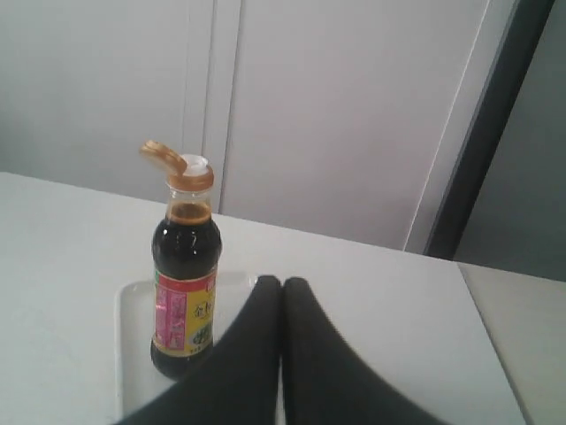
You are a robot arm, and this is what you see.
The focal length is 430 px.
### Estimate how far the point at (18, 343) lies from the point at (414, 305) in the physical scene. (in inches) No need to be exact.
Straight line: 20 inches.

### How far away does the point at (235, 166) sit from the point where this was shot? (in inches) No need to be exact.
About 47 inches.

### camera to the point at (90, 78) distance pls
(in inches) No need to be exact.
Around 44 inches.

